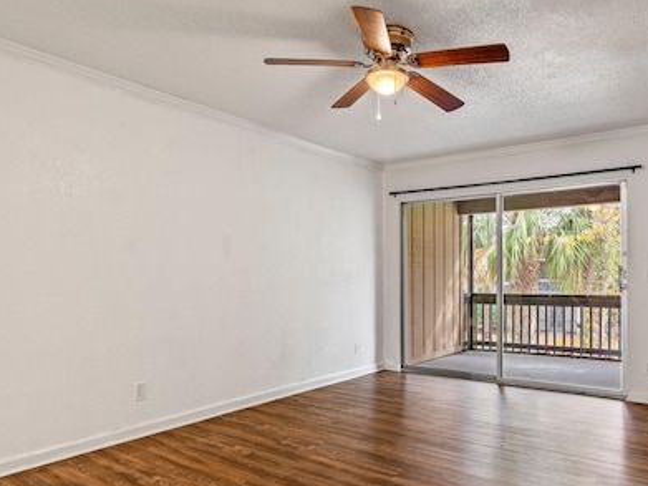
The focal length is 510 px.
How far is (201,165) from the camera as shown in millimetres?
4358

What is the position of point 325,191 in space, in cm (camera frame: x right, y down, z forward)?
(3, -54, 557)

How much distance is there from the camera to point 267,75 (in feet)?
11.8

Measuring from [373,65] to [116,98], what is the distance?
1.94 metres

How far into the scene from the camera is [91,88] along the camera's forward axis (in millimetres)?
3686

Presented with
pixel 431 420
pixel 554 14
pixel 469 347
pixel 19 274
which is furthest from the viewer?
pixel 469 347

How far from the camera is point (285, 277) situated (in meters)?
5.03

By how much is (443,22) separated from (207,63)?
1536 millimetres

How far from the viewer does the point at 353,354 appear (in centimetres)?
580

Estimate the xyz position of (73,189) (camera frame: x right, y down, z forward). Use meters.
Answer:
(-1.63, -0.33, 3.55)

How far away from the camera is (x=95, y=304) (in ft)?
11.8

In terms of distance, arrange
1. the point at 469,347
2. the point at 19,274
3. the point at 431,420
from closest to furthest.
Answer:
the point at 19,274, the point at 431,420, the point at 469,347

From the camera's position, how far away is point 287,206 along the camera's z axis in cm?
511

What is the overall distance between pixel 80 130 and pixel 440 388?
3.84 meters

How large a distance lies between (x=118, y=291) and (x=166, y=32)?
1763 mm

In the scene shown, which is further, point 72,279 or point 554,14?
point 72,279

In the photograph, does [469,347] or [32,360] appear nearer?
[32,360]

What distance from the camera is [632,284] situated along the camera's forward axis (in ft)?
14.9

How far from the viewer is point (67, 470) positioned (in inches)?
123

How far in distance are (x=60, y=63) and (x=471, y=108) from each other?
2.91m

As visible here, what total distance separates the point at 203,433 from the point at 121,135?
7.36 feet

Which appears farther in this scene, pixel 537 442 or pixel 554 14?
pixel 537 442

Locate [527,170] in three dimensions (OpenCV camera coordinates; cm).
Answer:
(214, -76, 524)
